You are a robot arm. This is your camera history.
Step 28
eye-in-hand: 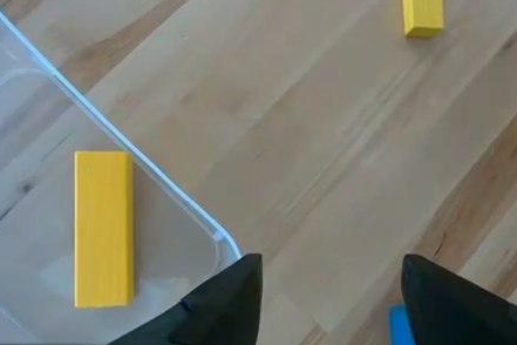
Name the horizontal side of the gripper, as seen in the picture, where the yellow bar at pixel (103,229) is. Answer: left
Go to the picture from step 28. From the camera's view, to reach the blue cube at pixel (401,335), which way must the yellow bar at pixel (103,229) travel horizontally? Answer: right
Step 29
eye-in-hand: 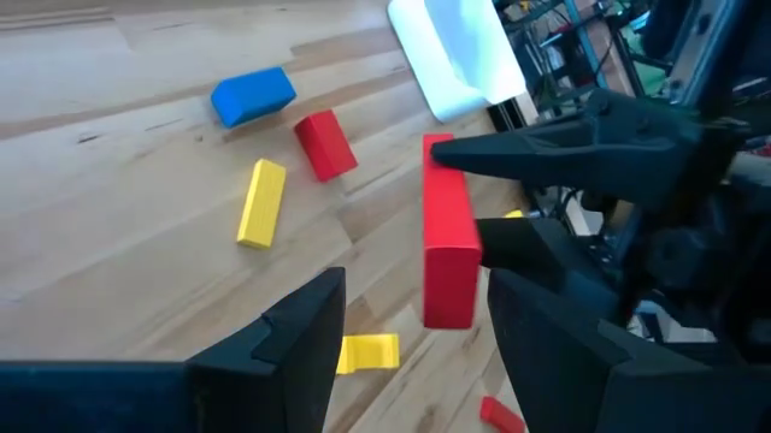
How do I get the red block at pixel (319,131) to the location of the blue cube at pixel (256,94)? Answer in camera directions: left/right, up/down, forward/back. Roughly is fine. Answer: 5 centimeters to the left; 2 centimeters up; 4 centimeters back
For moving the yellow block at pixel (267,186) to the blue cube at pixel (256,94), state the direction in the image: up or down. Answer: up
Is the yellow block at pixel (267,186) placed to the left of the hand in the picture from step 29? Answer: yep
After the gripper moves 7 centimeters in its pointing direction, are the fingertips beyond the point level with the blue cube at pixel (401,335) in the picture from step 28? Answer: nope
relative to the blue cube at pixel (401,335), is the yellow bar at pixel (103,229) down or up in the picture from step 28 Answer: up
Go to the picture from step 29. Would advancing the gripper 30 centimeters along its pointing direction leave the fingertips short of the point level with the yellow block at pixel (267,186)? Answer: nope
